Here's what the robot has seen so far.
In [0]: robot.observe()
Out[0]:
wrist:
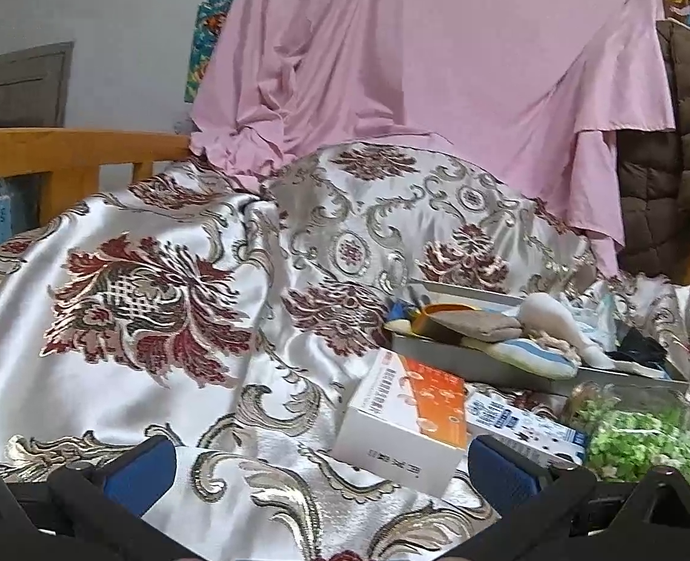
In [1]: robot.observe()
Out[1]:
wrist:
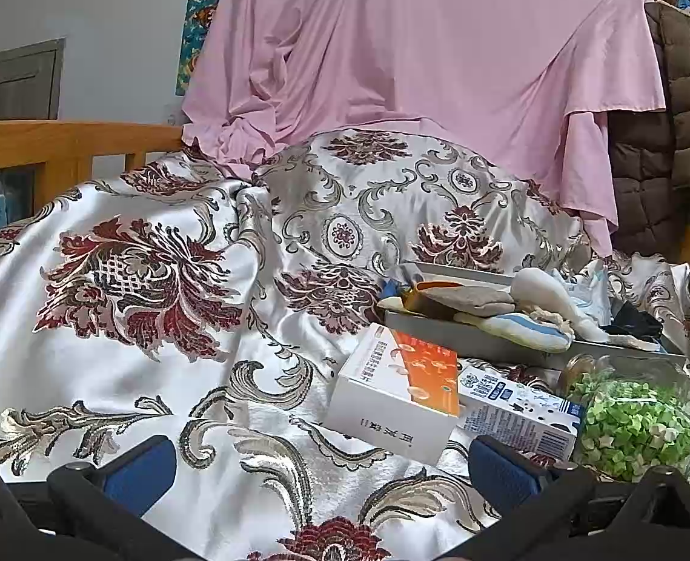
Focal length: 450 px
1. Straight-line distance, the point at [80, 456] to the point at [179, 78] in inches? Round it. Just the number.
54
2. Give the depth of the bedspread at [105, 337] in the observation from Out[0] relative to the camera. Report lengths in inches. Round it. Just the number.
10
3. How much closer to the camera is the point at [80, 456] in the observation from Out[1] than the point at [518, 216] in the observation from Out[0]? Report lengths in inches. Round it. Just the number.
25
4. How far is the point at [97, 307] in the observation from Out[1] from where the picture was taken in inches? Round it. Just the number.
10
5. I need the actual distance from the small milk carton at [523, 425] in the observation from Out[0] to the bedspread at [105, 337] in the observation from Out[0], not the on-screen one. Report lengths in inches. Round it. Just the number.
13
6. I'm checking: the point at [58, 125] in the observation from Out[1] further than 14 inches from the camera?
yes
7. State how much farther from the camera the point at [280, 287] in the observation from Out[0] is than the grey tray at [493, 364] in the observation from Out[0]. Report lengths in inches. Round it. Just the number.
4
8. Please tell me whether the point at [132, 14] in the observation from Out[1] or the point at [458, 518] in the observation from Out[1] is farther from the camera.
point at [132, 14] in the observation from Out[1]
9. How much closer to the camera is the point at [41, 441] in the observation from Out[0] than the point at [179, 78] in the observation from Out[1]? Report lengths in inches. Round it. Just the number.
43
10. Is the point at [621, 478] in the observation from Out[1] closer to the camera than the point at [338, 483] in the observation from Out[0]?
no
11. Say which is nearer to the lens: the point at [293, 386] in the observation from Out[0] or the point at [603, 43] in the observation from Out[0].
point at [293, 386] in the observation from Out[0]
